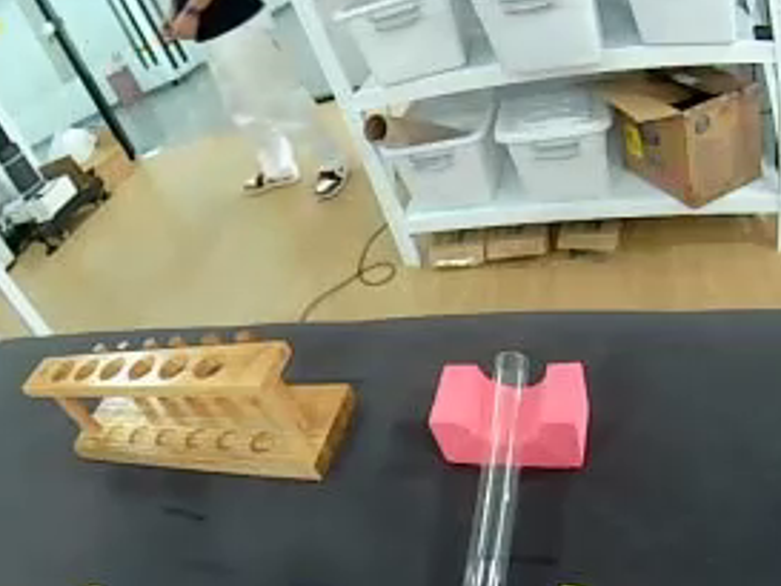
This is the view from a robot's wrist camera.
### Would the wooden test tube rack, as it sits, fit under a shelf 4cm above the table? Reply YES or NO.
NO

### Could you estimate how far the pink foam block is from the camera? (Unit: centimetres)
29cm

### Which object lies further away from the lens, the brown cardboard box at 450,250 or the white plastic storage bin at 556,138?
the brown cardboard box

